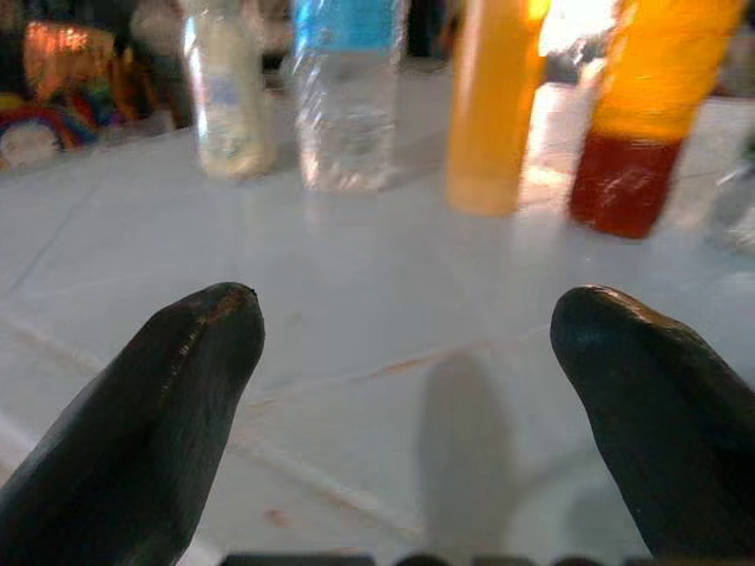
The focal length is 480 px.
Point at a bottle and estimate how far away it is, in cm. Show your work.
Location: (347, 47)
Edges: (297, 96), (394, 96)
Size in pixels = 394 - 297 = 97 px
Real size ~ 6.3 cm
Distance = focal length * real size / size in pixels = 480 * 6.3 / 97 = 31.2 cm
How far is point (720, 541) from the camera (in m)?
0.061
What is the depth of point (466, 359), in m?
0.196
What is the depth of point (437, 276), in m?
0.252
